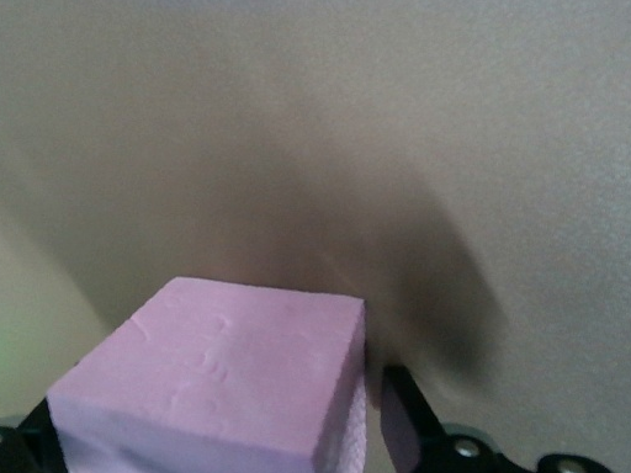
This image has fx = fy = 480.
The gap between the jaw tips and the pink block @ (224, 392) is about 0.06 m.
